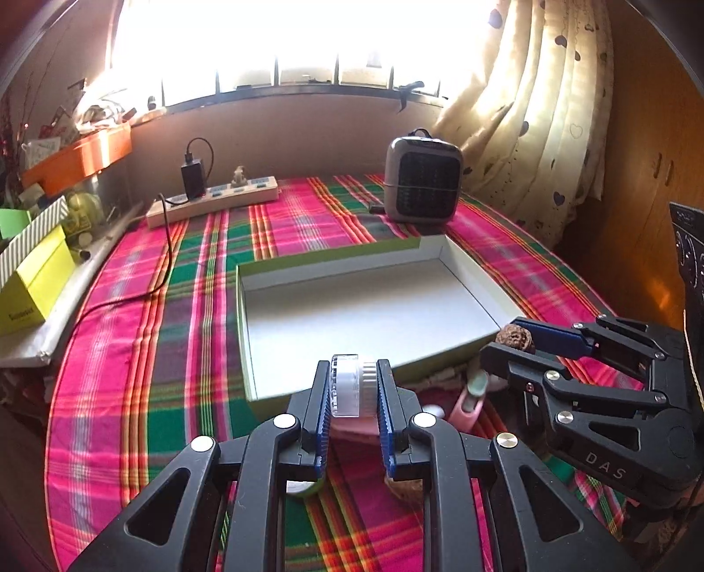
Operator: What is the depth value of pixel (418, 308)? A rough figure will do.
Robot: 26 cm
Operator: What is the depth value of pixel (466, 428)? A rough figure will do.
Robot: 16 cm
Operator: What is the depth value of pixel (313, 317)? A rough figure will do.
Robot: 24 cm
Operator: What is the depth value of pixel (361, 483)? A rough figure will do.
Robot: 14 cm
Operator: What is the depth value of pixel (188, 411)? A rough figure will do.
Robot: 17 cm
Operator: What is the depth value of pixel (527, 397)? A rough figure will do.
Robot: 17 cm
